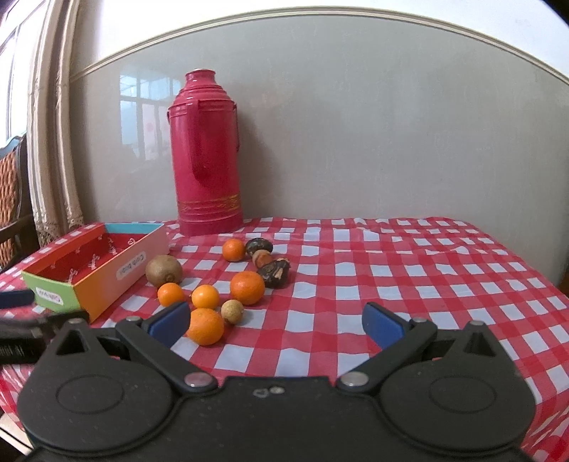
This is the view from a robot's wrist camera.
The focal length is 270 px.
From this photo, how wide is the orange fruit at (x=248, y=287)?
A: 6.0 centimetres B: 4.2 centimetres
B
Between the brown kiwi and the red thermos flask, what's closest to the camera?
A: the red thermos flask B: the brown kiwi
B
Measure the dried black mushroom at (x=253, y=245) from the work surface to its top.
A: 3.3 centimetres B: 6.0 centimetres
A
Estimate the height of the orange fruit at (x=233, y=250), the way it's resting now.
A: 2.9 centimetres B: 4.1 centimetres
A
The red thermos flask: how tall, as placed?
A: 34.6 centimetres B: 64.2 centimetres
A
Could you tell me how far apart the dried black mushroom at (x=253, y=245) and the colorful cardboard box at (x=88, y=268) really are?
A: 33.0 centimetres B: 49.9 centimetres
A
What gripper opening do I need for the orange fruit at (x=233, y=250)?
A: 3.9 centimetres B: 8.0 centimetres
A
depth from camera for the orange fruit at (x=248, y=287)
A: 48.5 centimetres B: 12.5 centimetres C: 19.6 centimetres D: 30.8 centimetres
D
